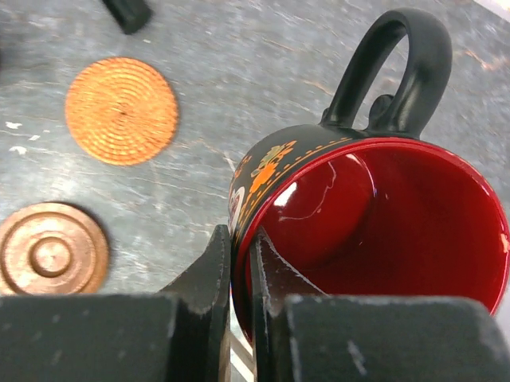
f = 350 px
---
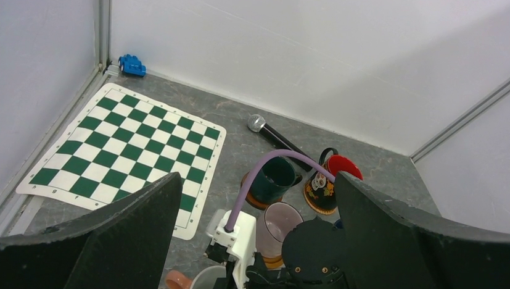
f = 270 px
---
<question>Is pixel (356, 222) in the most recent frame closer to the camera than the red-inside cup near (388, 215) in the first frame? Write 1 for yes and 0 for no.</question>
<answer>1</answer>
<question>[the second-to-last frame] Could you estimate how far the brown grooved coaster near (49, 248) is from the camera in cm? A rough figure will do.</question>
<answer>Around 33 centimeters.</answer>
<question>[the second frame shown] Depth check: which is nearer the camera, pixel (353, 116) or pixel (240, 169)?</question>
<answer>Pixel (240, 169).</answer>
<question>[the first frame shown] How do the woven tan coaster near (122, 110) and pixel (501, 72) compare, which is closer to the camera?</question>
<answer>The woven tan coaster near (122, 110).</answer>
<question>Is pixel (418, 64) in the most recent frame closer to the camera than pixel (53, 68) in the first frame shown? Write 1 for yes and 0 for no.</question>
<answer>0</answer>
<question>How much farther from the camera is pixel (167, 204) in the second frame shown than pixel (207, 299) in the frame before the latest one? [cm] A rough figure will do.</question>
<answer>5 centimeters.</answer>
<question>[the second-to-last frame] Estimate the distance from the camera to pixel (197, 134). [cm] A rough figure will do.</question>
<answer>Around 36 centimeters.</answer>
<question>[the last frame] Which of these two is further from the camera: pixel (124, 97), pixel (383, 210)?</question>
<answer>Pixel (124, 97).</answer>
